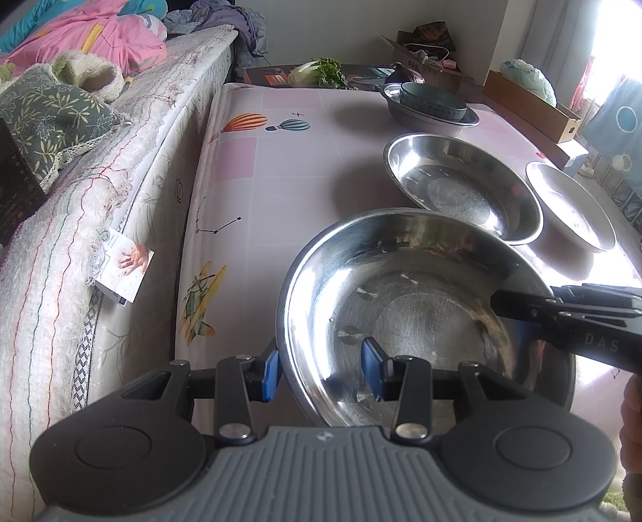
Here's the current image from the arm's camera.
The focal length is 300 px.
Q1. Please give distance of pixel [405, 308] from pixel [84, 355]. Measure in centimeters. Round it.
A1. 27

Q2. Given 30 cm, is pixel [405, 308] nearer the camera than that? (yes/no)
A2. Yes

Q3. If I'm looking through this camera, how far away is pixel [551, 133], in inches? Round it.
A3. 30

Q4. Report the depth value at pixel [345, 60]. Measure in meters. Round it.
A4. 1.58

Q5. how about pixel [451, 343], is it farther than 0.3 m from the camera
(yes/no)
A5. No

